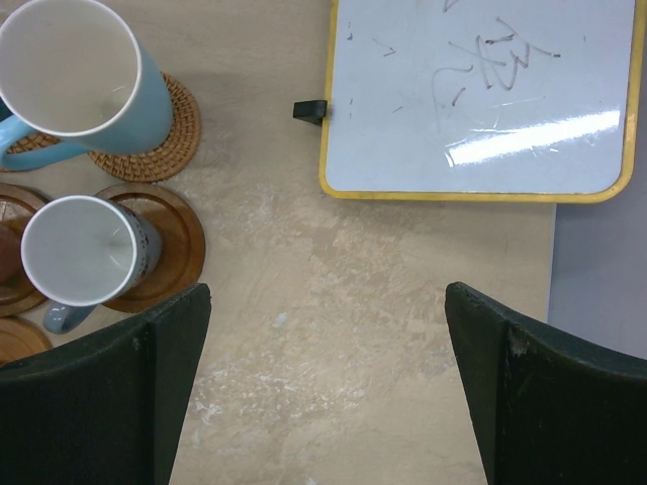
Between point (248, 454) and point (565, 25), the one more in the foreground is point (565, 25).
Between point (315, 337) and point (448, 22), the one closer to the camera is point (448, 22).
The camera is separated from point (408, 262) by 14 in.
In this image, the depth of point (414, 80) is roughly 11 in.
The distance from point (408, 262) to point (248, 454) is 9 in.
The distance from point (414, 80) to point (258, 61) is 6 in.
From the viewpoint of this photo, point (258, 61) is 14 in away.
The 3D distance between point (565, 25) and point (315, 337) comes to 12 in.
